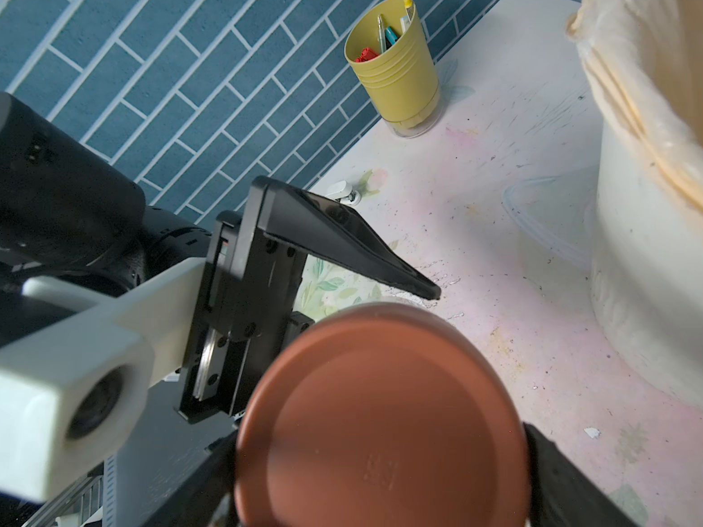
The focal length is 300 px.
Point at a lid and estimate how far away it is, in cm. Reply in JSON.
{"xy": [378, 426], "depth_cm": 7.8}
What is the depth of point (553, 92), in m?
0.463
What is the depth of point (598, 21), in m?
0.113
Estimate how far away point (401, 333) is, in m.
0.077
